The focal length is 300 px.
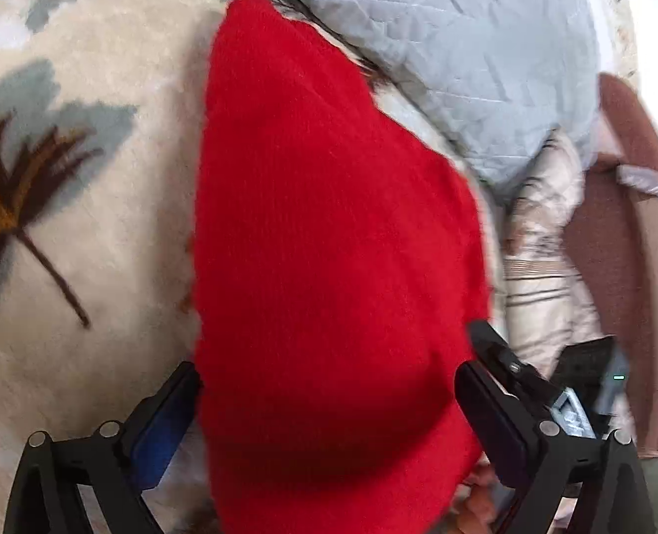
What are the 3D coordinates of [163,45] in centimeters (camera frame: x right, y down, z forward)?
(-8.3, -11.3, 10.6)

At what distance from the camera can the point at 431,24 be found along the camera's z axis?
7.64 inches

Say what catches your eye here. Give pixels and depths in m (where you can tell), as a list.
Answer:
- leaf-patterned blanket [73, 349]: 0.073 m
- red garment [335, 260]

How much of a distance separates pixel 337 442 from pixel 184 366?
0.187 feet

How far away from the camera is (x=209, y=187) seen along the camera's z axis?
3.84 inches

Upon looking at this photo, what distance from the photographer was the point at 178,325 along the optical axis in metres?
0.104

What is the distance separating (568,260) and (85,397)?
2.485 ft

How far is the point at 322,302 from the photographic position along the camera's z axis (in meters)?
0.086

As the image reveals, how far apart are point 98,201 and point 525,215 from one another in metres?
0.482

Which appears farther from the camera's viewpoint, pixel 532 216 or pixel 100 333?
pixel 532 216

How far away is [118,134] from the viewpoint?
9.3cm

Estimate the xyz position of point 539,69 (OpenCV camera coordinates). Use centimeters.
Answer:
(26.7, -25.6, 25.8)

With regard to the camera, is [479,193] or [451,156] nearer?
[451,156]

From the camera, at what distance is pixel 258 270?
8.8 centimetres

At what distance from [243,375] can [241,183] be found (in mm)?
60

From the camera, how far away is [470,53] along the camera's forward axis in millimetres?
224

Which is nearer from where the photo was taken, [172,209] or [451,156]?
[172,209]

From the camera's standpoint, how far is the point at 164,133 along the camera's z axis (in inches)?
4.26
